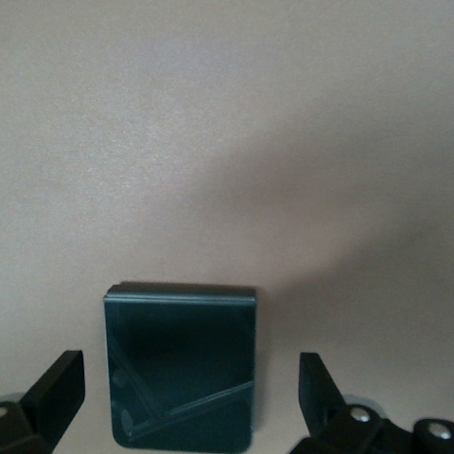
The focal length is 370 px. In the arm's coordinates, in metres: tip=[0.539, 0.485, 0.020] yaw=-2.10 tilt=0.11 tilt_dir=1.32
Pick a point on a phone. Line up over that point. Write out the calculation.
Phone: pixel (180, 369)
Going straight down, the gripper lands at: (199, 346)
Gap right in the image ≈ -0.010 m
Gap up in the image ≈ -0.012 m
Image right, in the arm's axes = (cos(yaw), sin(yaw)) = (cos(-2.10), sin(-2.10)) = (-0.505, -0.863)
Image up, in the arm's axes = (-sin(yaw), cos(yaw)) = (0.863, -0.505)
Move = gap right · image right + gap up · image up = -0.010 · (-0.505, -0.863) + (-0.012) · (0.863, -0.505) = (-0.005, 0.015) m
Goal = tip + move = (0.539, 0.485) + (-0.005, 0.015) = (0.534, 0.500) m
Distance to move = √((-0.005)² + 0.015²) = 0.016 m
Lined up already (within 0.02 m)? 0.016 < 0.02, so yes
